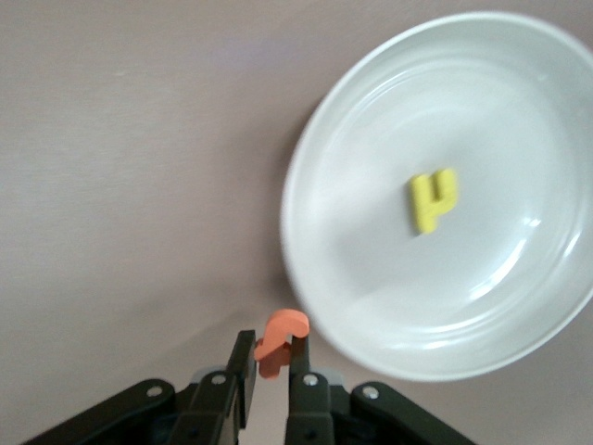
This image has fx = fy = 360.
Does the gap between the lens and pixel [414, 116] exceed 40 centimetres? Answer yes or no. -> No.
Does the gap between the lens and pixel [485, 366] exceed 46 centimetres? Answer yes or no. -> No.
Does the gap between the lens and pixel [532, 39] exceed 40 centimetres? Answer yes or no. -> No.
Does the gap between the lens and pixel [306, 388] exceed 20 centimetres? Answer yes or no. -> No.
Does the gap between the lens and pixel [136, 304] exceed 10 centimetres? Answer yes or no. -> Yes.
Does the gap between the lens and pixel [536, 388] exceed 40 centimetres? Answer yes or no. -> No.
